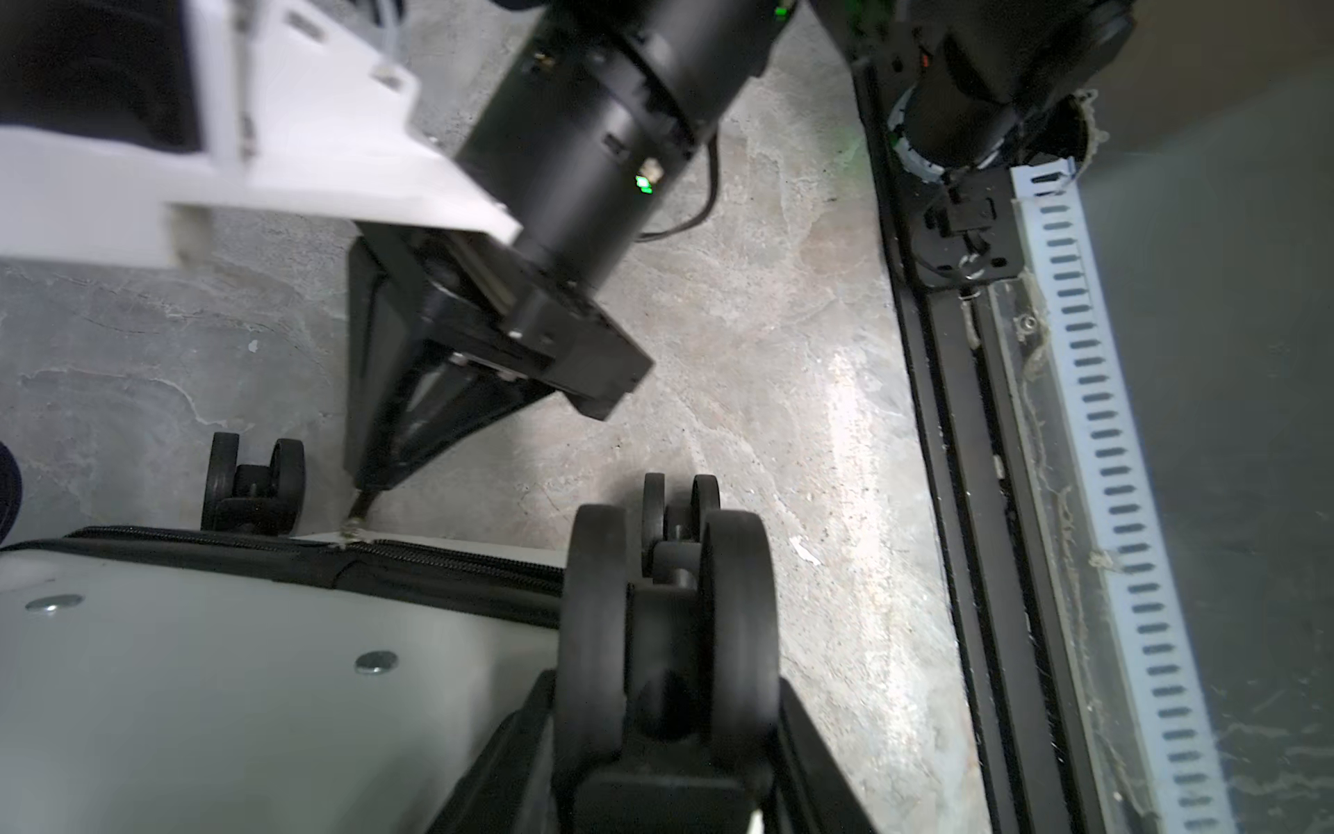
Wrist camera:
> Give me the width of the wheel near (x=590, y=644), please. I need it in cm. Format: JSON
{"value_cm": 1.1}
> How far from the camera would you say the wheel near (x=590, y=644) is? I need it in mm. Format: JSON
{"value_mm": 75}
